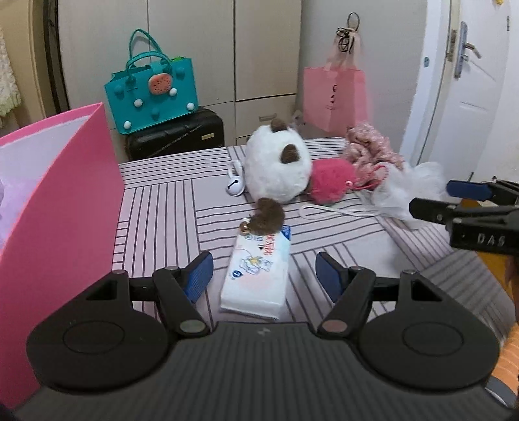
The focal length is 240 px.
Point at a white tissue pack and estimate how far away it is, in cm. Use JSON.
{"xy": [257, 275], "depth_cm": 16.1}
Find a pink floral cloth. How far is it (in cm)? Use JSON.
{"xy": [369, 146], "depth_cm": 29.8}
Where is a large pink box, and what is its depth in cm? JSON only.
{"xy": [58, 207], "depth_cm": 10.4}
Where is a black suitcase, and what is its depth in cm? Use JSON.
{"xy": [175, 136], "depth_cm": 74.8}
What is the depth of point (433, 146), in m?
0.719
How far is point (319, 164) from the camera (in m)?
0.255
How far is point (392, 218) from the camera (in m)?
0.241
